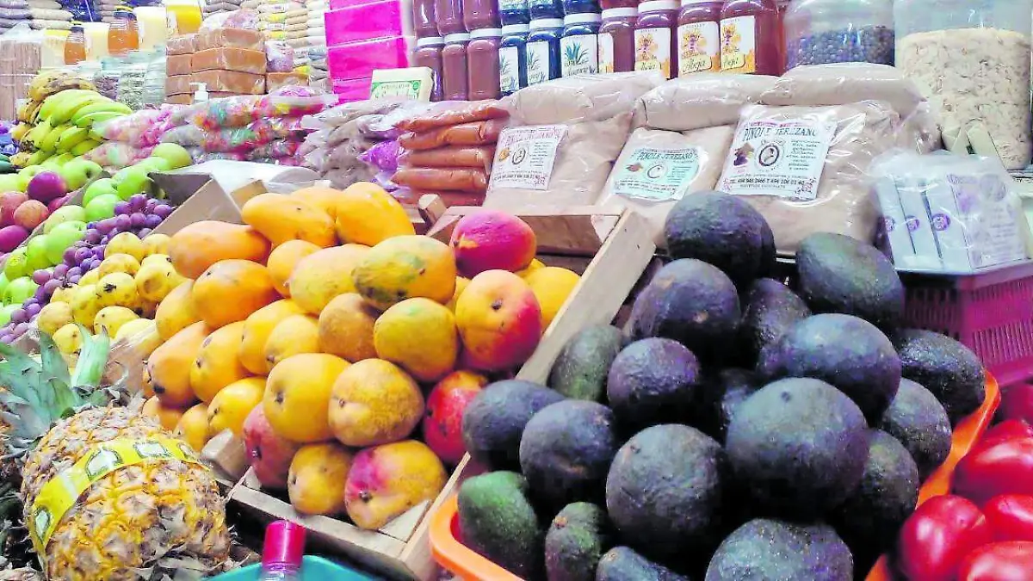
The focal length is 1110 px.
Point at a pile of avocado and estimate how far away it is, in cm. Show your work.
Pixel: (723, 420)
Opposite edges: (459, 510), (955, 341)
Span in the image = √((955 - 459)² + (510 - 341)²) = 524 px
Real span ≈ 36.8 cm
Distance = focal length · real span / span in the image = 1110 · 36.8 / 524 = 78.0 cm
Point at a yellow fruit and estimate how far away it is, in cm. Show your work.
Pixel: (406, 271)
Opposite edges: (352, 278), (454, 265)
Span in the image = √((454 - 352)² + (278 - 265)²) = 103 px
Real span ≈ 9.3 cm
Distance = focal length · real span / span in the image = 1110 · 9.3 / 103 = 100.2 cm
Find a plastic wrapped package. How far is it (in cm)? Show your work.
Pixel: (810, 168)
Opposite edges: (717, 188), (897, 143)
Span in the image = √((897 - 717)² + (188 - 143)²) = 186 px
Real span ≈ 18.2 cm
Distance = focal length · real span / span in the image = 1110 · 18.2 / 186 = 108.6 cm
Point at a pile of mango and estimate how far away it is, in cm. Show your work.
Pixel: (345, 341)
Opposite edges: (144, 379), (562, 304)
Span in the image = √((562 - 144)² + (379 - 304)²) = 425 px
Real span ≈ 39.0 cm
Distance = focal length · real span / span in the image = 1110 · 39.0 / 425 = 101.9 cm
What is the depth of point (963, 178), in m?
1.01
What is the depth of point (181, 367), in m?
1.17
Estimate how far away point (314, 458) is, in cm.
98.3
